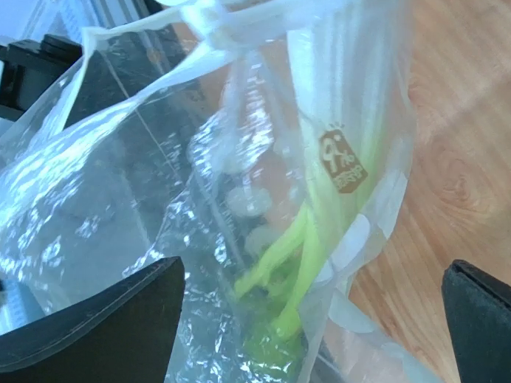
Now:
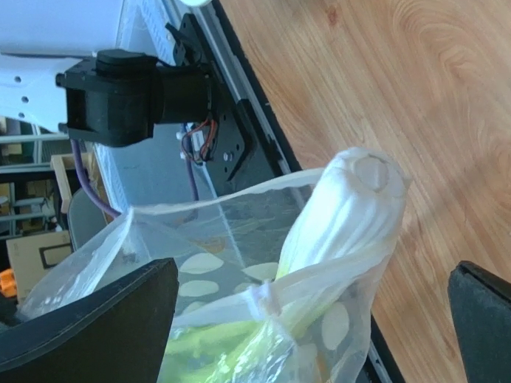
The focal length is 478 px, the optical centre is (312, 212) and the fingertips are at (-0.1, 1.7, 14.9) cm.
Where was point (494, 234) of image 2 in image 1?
[433, 223]
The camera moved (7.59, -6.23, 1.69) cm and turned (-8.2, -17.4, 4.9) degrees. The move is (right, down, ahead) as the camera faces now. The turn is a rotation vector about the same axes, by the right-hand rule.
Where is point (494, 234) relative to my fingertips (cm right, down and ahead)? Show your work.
In image 1: (433, 223)
Lens distortion: small
Corrected for the turn = (433, 223) rotated by (8.2, 17.4, -4.9) degrees = (606, 132)
Shift in x = 606 - 494 = 112 px
Pixels from centre = 606 - 312 = 294 px
Depth = (focal length * move right - pixels from centre * move ahead) / shift = (478 * 7.59 - 294 * 1.69) / 112 = (3628.02 - 496.86) / 112 = 3131.16 / 112 = 28.0 cm
Right of the camera = (x - centre x) * depth / focal length = (494 - 312) * 28.0 / 478 = 10.7 cm
Down from the camera = (y - centre y) * depth / focal length = (234 - 212) * 28.0 / 478 = 1.3 cm
Offset = (right, down, depth) - fingertips = (10.7, 1.3, 28.0) - (-0.1, 1.7, 14.9) = (10.8, -0.4, 13.1) cm
Between the fingers? no
